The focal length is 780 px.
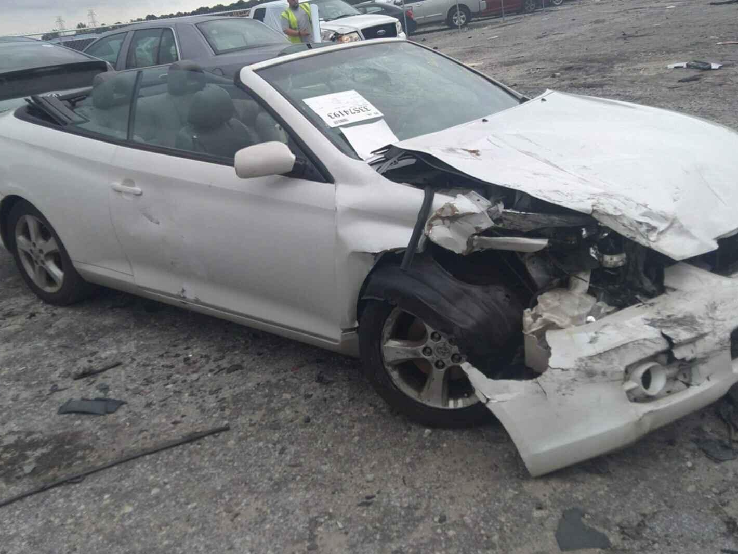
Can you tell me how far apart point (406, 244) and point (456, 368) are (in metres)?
0.56

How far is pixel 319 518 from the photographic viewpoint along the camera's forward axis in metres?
2.91

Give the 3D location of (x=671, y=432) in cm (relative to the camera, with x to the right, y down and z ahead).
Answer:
(121, 62, 316)

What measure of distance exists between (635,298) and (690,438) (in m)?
0.66

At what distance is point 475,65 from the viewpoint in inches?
645

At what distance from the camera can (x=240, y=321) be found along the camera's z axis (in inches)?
157

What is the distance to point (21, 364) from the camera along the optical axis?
14.7 ft

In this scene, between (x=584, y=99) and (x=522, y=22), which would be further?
(x=522, y=22)

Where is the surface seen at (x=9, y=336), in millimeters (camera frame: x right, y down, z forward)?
(-2260, 372, 4883)

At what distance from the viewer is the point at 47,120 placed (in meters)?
4.94

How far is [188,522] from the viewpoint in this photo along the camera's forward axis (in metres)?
2.97

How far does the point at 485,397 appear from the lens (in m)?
2.94

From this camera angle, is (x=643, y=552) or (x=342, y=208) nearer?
(x=643, y=552)

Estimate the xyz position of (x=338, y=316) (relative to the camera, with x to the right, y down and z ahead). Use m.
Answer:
(-0.14, 0.17, 3.49)

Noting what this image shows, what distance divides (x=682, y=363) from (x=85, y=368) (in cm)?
312

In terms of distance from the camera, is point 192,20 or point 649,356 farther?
point 192,20

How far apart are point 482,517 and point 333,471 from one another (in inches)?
25.9

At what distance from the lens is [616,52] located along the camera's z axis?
46.8 feet

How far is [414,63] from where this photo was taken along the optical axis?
4533 millimetres

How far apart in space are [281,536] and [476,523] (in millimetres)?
700

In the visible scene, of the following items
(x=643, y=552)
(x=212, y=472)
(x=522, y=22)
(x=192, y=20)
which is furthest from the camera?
(x=522, y=22)

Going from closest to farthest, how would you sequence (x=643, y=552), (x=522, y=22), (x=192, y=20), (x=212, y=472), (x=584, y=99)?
(x=643, y=552) < (x=212, y=472) < (x=584, y=99) < (x=192, y=20) < (x=522, y=22)

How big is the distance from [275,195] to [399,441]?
4.07ft
